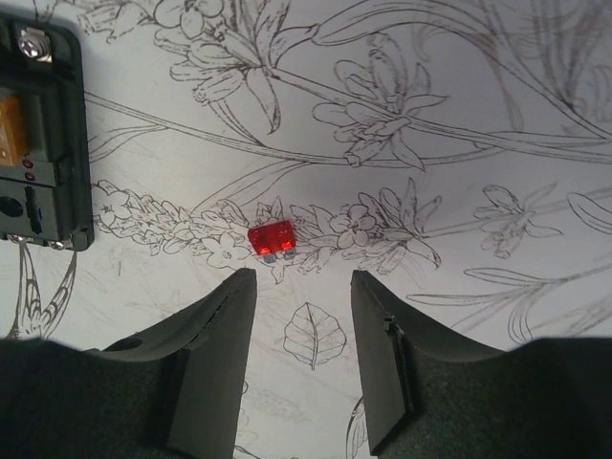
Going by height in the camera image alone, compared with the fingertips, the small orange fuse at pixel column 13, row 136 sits higher.
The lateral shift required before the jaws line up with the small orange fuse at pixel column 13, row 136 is 3.2in left.
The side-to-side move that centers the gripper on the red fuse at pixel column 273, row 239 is 0.4in left.
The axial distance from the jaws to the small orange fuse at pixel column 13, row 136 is 0.4in.
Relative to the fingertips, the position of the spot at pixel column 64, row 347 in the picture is lower.
